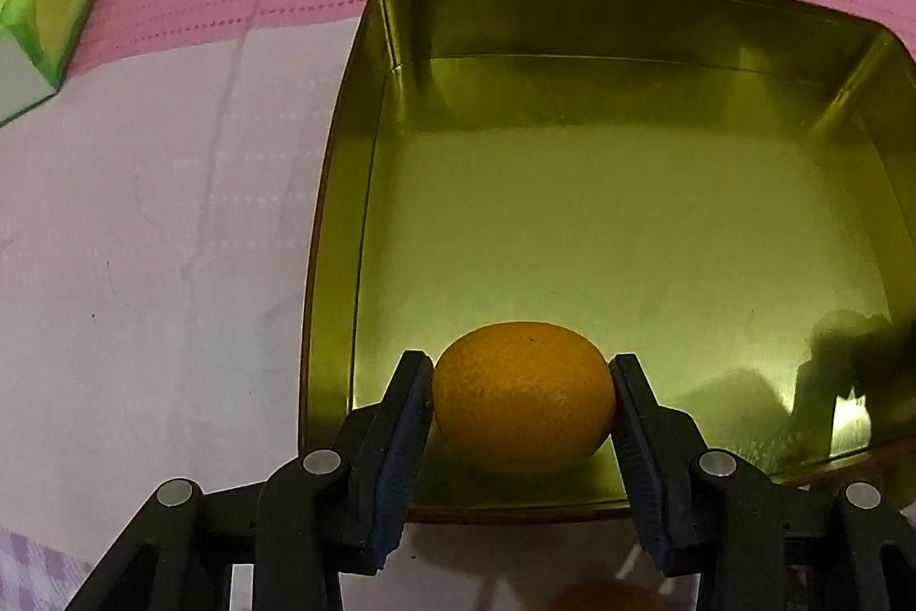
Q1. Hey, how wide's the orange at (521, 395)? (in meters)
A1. 0.038 meters

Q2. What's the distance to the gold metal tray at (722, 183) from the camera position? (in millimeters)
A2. 190 millimeters

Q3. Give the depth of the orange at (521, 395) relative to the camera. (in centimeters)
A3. 9.8 centimeters

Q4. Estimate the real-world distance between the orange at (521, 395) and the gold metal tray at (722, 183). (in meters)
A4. 0.133 meters

